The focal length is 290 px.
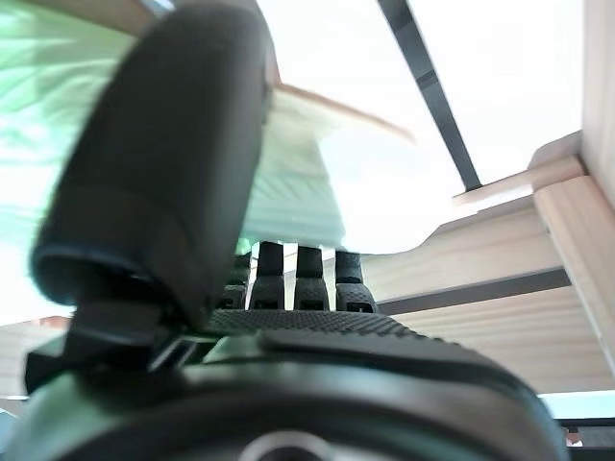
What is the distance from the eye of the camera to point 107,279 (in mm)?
54

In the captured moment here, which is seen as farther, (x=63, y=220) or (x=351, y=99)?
(x=351, y=99)

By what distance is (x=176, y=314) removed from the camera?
57mm

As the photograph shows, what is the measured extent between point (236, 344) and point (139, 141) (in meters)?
0.046

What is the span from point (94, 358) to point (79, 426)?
1.1 centimetres

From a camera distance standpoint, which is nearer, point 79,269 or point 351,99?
point 79,269

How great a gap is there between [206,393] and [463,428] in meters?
0.038

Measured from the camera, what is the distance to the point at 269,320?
7.1 cm

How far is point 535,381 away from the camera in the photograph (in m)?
0.192

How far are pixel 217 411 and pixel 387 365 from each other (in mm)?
28

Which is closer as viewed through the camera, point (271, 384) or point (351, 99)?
point (271, 384)

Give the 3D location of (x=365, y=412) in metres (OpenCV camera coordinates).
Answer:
(0.012, 0.027, 0.043)

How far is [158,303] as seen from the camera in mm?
55

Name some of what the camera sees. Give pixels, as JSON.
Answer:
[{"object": "leaves", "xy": [289, 192]}]

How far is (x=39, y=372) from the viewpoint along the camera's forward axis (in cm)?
5.0

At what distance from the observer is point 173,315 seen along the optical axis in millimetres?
57

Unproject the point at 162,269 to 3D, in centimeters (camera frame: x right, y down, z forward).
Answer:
(-2.2, 0.7, 5.3)

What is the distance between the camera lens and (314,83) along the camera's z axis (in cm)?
15.4
